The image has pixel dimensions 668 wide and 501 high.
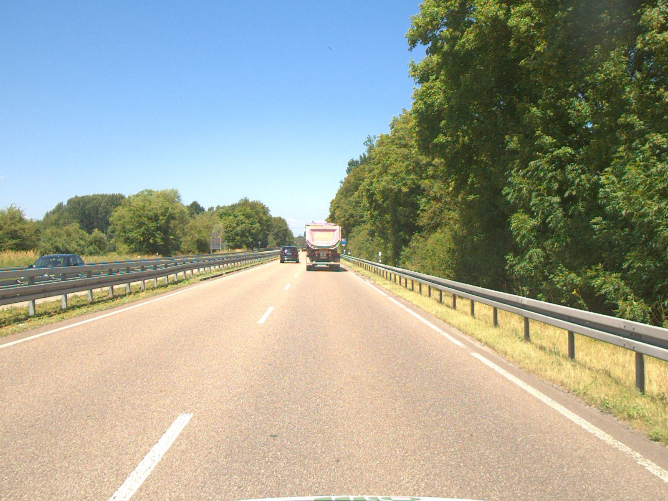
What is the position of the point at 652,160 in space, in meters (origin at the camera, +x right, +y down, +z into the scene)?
(6.27, -1.68, 13.26)

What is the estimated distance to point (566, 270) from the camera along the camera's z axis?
14715 mm

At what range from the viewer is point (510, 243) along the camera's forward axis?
2355 centimetres

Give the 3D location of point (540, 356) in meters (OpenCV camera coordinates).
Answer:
(2.87, 1.41, 9.38)

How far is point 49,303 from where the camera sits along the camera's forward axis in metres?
18.3

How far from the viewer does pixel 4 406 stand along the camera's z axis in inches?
260

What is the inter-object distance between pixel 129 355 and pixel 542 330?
7.96 metres

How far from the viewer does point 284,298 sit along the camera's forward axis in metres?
21.4

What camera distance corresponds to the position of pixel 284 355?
984cm

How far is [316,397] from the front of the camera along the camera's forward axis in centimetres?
710

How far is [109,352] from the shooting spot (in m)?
10.1

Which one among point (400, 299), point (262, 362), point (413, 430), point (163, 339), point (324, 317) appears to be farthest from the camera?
point (400, 299)

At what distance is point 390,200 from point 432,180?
3741mm

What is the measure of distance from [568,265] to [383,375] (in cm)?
859

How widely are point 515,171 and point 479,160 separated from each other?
5.52 m

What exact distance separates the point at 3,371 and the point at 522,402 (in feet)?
20.5

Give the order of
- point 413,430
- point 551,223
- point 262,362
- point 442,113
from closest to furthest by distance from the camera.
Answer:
1. point 413,430
2. point 262,362
3. point 551,223
4. point 442,113

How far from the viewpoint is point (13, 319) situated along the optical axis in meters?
14.2

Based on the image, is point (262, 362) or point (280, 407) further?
point (262, 362)

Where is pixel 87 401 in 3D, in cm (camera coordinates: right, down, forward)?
(-249, 146, 682)

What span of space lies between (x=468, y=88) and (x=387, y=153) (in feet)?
98.9

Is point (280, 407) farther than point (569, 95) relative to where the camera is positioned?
No

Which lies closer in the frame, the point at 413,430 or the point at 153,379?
the point at 413,430
